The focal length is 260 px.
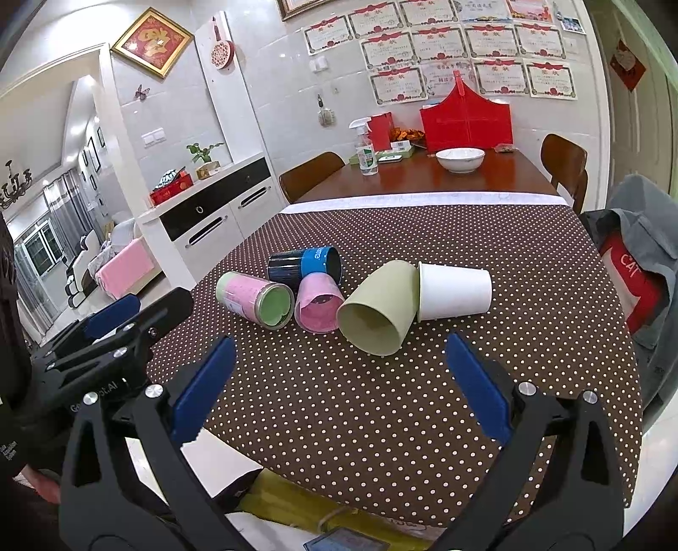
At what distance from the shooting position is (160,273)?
261.2 cm

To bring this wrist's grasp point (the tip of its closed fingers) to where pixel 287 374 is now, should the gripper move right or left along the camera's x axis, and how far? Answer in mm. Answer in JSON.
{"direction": "left", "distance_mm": 67}

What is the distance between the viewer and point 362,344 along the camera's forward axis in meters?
0.30

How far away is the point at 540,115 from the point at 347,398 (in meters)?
1.45

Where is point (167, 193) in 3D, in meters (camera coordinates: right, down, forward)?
(-0.946, -0.376, 1.163)

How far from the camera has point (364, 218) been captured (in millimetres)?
610

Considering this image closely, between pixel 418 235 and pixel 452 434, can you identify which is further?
pixel 418 235

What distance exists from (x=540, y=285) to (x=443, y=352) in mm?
179

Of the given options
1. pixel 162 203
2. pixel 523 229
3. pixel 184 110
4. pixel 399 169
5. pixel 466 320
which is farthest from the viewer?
pixel 184 110

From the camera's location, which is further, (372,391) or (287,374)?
(287,374)

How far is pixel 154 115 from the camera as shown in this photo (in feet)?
3.77

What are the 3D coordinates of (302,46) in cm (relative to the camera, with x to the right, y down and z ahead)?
(-22.3, -124.7, 112.0)

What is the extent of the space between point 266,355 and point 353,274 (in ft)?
0.63

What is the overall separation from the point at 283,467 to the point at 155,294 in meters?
2.85

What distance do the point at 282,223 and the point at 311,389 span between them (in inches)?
21.25

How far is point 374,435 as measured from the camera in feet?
0.69

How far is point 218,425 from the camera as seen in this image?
247mm

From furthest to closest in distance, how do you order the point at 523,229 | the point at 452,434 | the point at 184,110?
the point at 184,110
the point at 523,229
the point at 452,434

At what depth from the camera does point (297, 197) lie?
1.04 meters

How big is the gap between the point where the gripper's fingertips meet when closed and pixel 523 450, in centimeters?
10.0

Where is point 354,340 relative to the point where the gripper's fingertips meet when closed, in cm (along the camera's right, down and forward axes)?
(1.5, 5.7, 17.5)

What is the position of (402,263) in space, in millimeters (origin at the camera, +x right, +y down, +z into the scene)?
(77, 1, 321)

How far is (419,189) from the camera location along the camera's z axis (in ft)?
2.26

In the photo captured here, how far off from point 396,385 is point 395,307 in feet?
0.28

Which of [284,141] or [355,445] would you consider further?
[284,141]

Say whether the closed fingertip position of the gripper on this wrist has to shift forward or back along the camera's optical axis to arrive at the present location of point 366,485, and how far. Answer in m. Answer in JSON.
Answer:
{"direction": "forward", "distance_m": 0.037}

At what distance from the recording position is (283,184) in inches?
39.52
